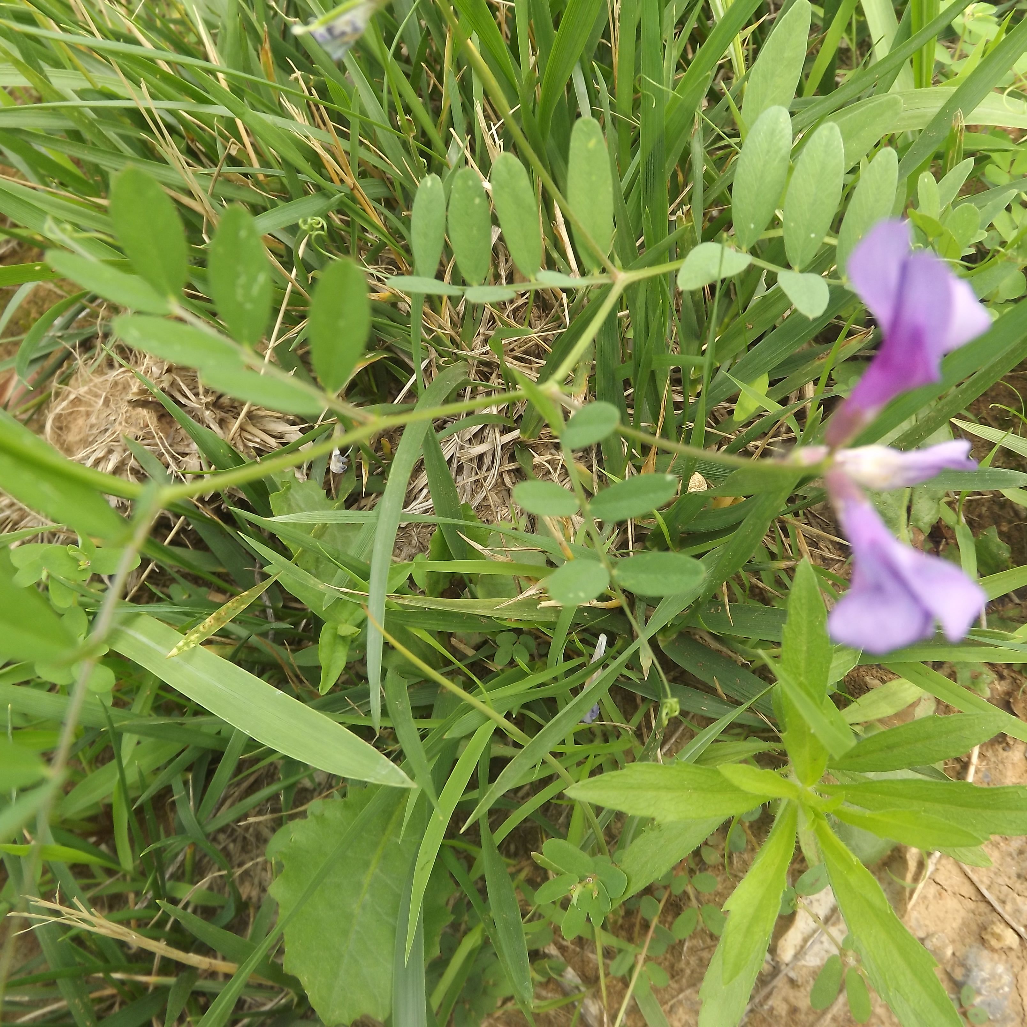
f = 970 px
### Estimate depth: the green leaflet at pixel (667, 792). I need it in inches.
roughly 5.5 inches

### Estimate depth: the purple flower at pixel (905, 319). I need it in inches.
roughly 3.7 inches

### Next: overall length of the green leaflet at pixel (667, 792). I need it in inches.
roughly 1.1 inches

### Could you tell me how far apart the purple flower at pixel (905, 319) and the green leaflet at pixel (667, 792) really are in inches?
roughly 3.0 inches

### What's the real length of the purple flower at pixel (905, 319), longest dimension in inches?
roughly 0.8 inches

### Not the length, the width: how wide is the purple flower at pixel (905, 319) in inches?
roughly 0.5 inches

### will need to grip the green leaflet at pixel (667, 792), how wide is it
I need it in inches.
roughly 0.3 inches

